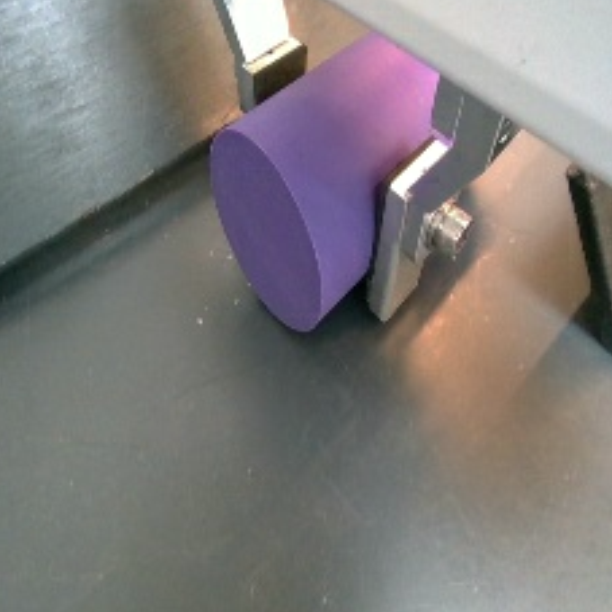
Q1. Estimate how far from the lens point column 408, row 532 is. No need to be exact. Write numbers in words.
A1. one hundred six millimetres

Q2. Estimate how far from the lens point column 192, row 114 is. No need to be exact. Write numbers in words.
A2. one hundred seventy-six millimetres

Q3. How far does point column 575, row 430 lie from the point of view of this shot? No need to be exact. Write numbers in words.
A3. one hundred nineteen millimetres

